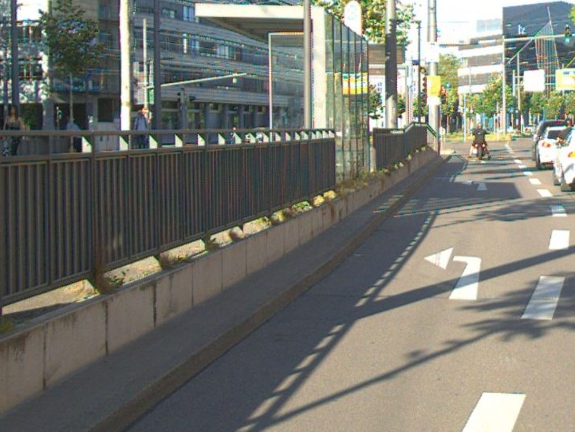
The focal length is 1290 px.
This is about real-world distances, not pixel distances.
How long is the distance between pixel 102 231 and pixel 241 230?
13.4ft

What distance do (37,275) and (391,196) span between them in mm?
18129

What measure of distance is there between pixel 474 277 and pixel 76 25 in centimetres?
3522

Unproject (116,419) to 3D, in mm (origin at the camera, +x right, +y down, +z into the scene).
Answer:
(-814, 938, 6560)

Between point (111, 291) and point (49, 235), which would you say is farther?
point (111, 291)

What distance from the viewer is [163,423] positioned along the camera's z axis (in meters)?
6.89

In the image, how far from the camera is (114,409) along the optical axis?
22.1 ft

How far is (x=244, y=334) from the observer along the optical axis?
9348 millimetres

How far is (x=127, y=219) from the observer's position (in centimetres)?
888

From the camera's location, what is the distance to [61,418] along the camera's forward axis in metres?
6.56

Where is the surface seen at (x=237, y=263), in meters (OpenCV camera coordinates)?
(-0.43, 0.38, 11.42)

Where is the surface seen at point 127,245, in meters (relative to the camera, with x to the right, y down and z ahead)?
(-1.05, 0.18, 8.90)

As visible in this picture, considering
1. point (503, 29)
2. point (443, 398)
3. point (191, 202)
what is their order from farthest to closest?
point (503, 29)
point (191, 202)
point (443, 398)

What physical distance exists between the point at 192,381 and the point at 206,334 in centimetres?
106

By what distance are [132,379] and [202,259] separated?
2928 millimetres

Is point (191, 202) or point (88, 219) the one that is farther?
point (191, 202)

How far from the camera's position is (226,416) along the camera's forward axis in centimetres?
706

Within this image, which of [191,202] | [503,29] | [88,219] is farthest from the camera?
[503,29]

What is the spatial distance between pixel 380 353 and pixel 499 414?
2056mm

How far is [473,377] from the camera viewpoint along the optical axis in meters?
7.94

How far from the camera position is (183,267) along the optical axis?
9.91 metres

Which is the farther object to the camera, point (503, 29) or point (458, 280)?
point (503, 29)

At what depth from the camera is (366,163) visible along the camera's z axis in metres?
23.5
